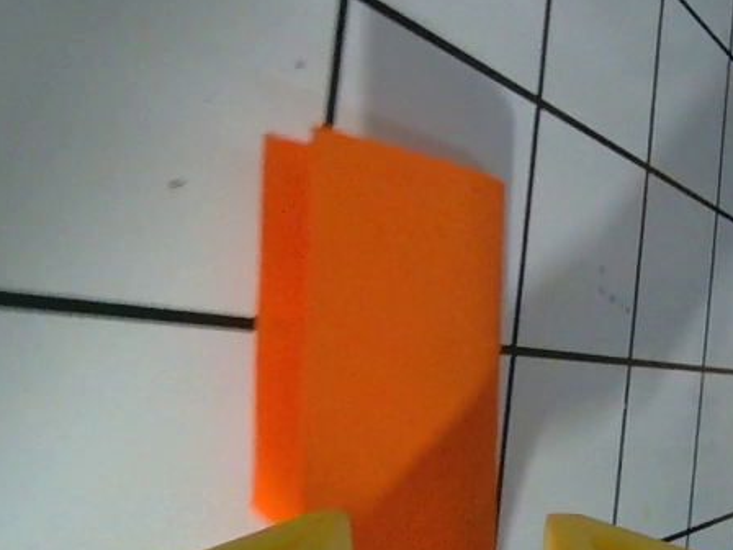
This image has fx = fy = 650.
Projected onto the approach axis, the distance from the fingertips to the paper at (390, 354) comes to ten centimetres.
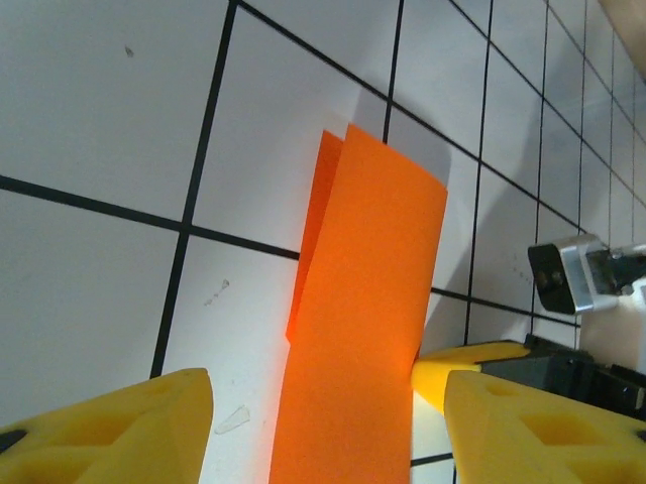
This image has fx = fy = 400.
Projected onto the approach axis, the distance from the fingertips to the paper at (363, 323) comes to nine centimetres.
